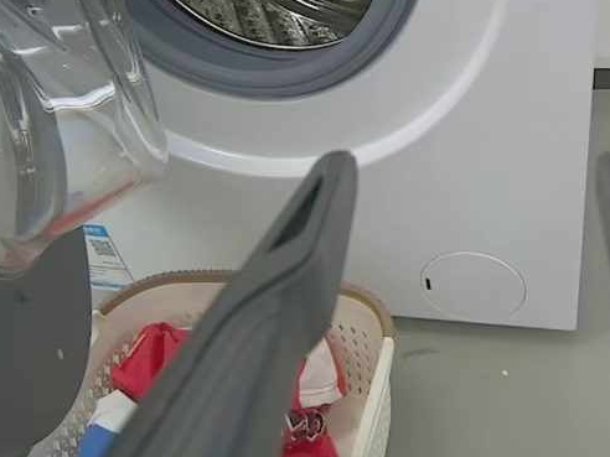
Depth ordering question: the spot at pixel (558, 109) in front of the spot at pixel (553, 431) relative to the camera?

yes

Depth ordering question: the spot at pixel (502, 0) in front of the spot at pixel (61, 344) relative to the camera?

no

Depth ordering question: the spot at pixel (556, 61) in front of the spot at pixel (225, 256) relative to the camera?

yes

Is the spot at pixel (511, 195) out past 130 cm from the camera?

no

